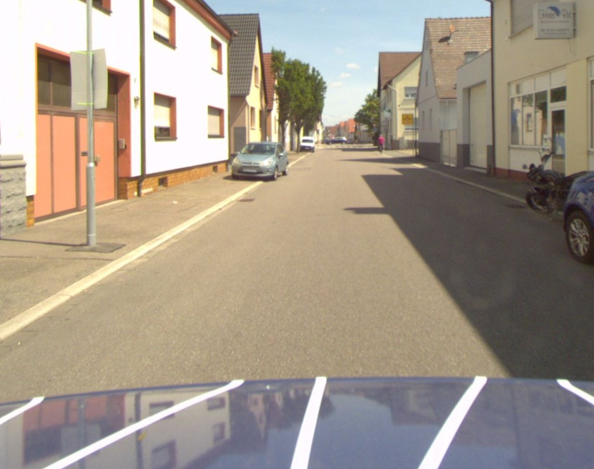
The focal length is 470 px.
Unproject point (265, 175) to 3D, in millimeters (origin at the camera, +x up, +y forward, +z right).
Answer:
(2197, 17305, -1114)

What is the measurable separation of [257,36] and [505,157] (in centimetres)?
1833

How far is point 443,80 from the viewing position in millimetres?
26386

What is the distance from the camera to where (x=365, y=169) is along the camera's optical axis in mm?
22839

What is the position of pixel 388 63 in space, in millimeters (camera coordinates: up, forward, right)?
(23886, 62435, 12960)

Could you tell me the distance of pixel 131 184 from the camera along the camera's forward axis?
12033 mm

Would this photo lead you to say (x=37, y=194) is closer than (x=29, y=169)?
No

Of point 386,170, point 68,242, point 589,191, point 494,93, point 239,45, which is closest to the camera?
point 589,191

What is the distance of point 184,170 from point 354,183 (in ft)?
18.8

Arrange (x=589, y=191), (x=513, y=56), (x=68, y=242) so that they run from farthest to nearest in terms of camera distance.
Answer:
(x=513, y=56), (x=68, y=242), (x=589, y=191)

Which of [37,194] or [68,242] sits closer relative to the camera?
[68,242]

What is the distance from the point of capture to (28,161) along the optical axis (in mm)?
8060

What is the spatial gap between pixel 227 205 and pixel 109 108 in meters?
3.76

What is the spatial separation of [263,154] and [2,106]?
1330cm

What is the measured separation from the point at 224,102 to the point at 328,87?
2627cm

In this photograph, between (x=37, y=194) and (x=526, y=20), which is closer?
(x=37, y=194)

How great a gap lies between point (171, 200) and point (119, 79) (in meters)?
3.45

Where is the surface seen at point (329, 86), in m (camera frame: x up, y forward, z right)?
(14.20, 43.44, 3.18)

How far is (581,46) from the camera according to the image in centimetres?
1044

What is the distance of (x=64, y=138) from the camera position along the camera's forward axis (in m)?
9.47

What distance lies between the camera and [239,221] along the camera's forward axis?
10.1 metres

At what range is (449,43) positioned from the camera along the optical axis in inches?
1089

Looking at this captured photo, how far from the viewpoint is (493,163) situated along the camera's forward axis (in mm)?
17400
